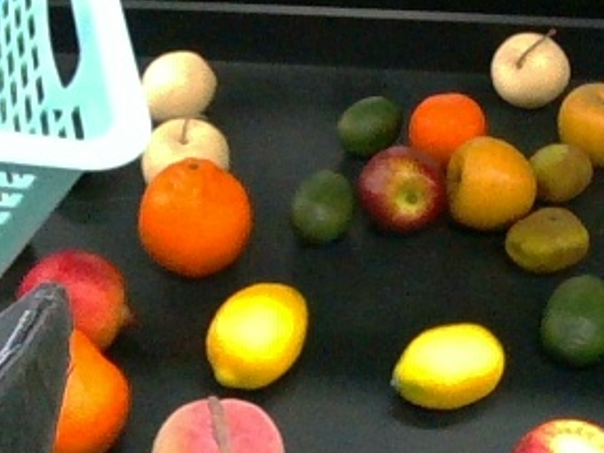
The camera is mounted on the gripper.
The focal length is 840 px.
Input: Would the bright yellow lemon at (449, 365) be more than 60 inches from the camera in this shot? Answer yes or no.
Output: No
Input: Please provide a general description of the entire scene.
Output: A variety of fruit is spread across a dark surface, including yellow lemons, orange citrus fruit, reddish fruit, dark green fruit and pale round fruit. Part of a light teal plastic basket with a perforated side appears at the upper left. A dark gripper part intrudes at the lower left edge.
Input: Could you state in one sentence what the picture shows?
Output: The picture shows many differently coloured fruits scattered on a black surface beside a partly visible pale teal basket.
Input: From where the camera is, is the spot at pixel (40, 183) the more distant one compared to the spot at pixel (193, 342)? Answer yes or no.
Output: No
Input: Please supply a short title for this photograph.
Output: Assorted Fruit on a Dark Surface
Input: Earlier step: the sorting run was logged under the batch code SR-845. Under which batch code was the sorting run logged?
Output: The sorting run was logged under batch code SR-845.
Input: Distance of the spot at pixel (279, 403) relative to the bright yellow lemon at (449, 365)? Give it in inches.
Output: 5.1 inches
